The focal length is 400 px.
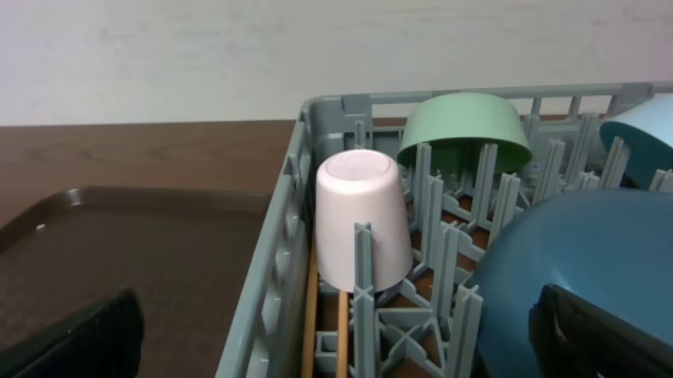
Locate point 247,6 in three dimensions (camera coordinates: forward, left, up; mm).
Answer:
(541, 123, 254)

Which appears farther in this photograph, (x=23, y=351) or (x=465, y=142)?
(x=465, y=142)

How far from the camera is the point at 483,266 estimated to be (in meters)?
0.224

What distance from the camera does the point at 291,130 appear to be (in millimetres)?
594

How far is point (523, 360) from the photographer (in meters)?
0.177

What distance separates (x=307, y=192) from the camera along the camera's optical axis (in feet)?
1.135

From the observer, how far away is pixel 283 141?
0.567 metres

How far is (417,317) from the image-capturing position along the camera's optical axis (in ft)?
0.919

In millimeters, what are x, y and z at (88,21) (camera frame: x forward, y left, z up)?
(573, 370, 250)

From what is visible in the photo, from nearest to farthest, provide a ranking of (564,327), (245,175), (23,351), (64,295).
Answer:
1. (23,351)
2. (564,327)
3. (64,295)
4. (245,175)

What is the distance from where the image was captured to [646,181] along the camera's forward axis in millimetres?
333

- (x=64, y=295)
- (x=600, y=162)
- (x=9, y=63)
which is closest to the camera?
(x=64, y=295)

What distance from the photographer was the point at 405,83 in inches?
22.80

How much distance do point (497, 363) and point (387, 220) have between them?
106mm

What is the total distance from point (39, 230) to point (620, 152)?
0.553 metres

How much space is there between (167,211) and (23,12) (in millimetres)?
433

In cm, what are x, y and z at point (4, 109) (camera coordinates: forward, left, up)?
(67.1, 57.8, 13.8)

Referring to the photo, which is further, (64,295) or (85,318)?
(64,295)

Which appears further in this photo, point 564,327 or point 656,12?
point 656,12

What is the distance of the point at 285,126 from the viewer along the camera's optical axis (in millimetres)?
609

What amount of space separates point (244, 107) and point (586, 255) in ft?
1.755

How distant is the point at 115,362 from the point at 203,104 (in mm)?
594

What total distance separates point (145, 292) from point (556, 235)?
30.5cm
